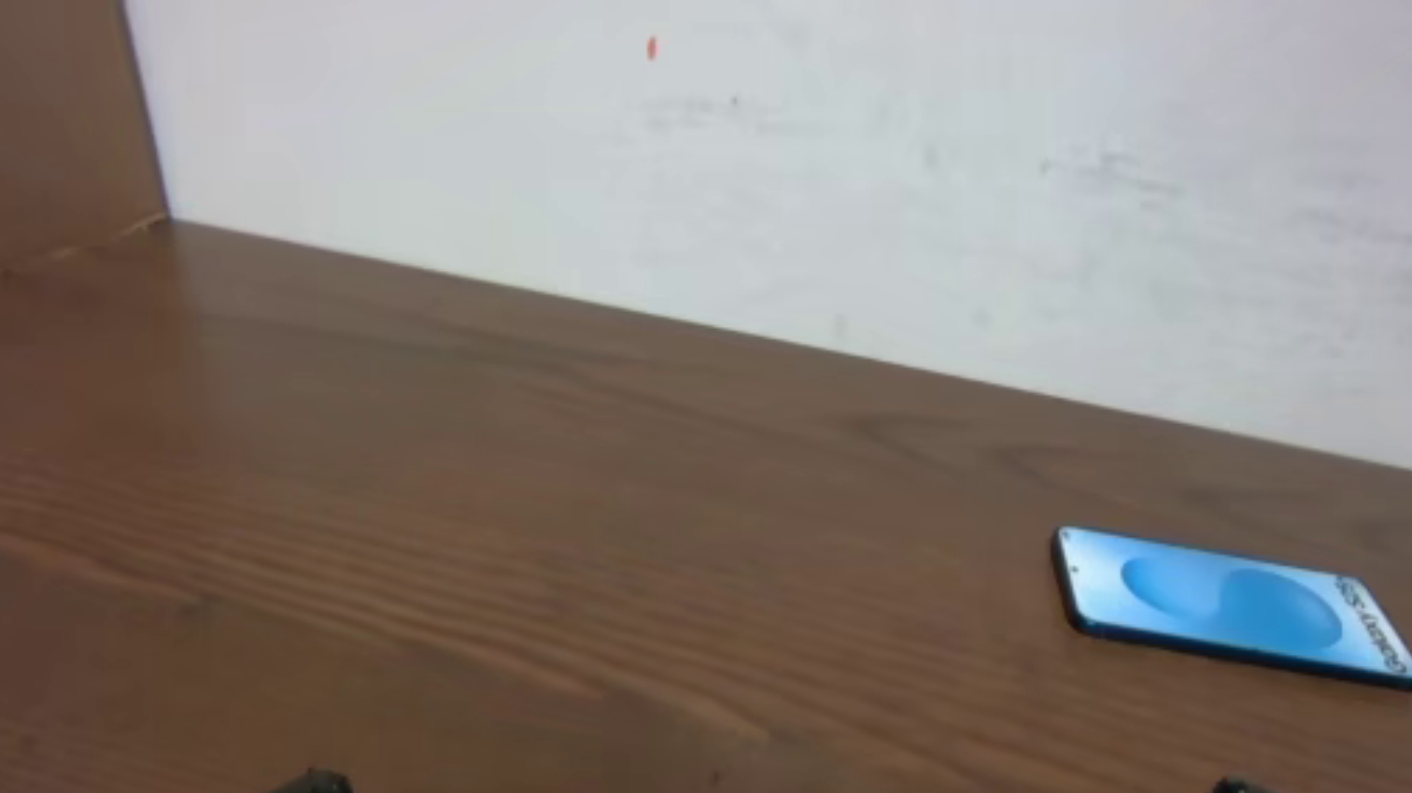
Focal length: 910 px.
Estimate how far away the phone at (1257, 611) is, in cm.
40.5
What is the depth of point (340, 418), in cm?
44.6
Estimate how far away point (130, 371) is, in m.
0.454
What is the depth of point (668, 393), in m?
0.520
